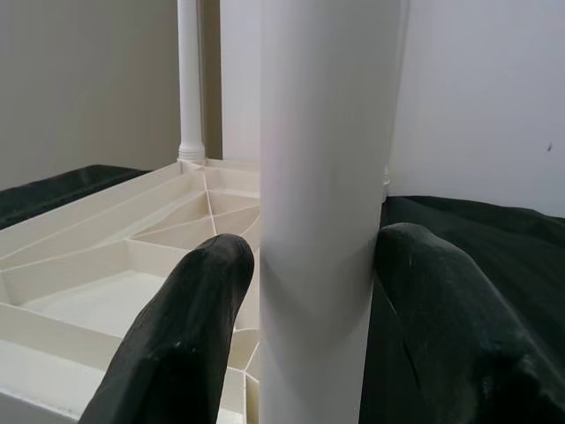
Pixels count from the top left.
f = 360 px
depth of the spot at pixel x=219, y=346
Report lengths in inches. Around 2.7 in.
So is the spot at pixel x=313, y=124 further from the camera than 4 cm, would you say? Yes.
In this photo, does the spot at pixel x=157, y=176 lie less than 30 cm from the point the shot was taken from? No.
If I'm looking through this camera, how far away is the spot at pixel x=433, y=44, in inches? Around 19.4 in.
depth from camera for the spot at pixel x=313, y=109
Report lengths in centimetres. Around 8.0 cm.
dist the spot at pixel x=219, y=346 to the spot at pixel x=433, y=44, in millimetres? Around 540 mm.
